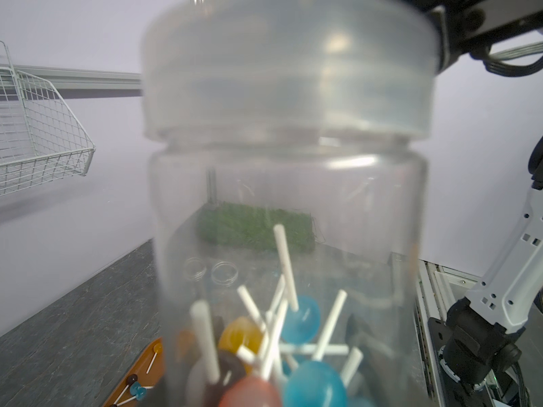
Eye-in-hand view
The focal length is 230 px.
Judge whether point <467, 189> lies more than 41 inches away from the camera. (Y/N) N
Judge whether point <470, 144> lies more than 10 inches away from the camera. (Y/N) Y
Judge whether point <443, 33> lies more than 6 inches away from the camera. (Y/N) N
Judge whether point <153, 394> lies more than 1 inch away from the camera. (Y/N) Y
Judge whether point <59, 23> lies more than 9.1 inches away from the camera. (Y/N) Y
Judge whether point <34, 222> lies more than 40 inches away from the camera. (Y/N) N
